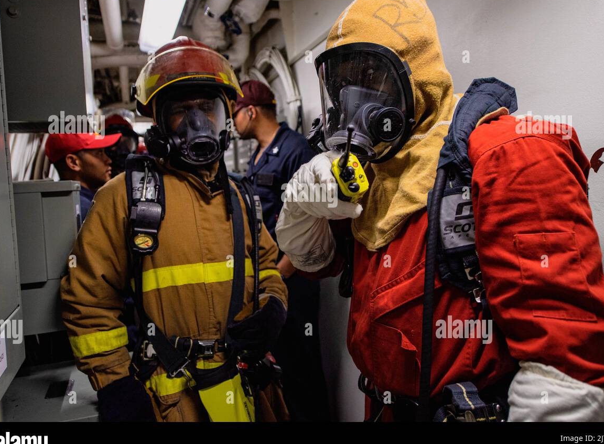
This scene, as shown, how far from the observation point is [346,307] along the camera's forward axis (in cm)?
275

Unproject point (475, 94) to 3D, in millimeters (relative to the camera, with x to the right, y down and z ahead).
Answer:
(523, -386, 1162)

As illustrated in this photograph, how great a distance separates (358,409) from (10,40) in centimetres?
285

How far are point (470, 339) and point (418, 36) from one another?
3.14 ft

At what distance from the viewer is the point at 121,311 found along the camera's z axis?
66.7 inches

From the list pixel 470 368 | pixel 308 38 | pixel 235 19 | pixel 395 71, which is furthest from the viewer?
pixel 235 19

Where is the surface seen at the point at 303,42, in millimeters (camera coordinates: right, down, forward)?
(13, -1587, 3434)

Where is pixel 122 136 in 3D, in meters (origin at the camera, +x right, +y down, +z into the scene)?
(-1.87, -0.89, 4.09)

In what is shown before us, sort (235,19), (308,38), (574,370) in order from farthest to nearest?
(235,19) → (308,38) → (574,370)

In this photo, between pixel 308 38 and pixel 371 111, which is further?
pixel 308 38

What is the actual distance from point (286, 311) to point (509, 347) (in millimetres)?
1159

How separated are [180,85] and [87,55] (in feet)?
2.00

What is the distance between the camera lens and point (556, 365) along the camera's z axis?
2.76 feet

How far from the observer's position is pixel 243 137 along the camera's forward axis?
3.75 metres

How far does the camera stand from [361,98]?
1274 mm

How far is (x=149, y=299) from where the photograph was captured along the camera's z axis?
1650mm

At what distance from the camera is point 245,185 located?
2045mm

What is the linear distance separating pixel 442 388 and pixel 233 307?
95cm

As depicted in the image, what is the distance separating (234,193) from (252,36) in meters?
3.35

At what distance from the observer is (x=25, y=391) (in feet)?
6.31

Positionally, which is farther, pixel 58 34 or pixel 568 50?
pixel 58 34

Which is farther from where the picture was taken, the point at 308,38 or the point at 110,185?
the point at 308,38

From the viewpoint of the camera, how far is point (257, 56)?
433 centimetres
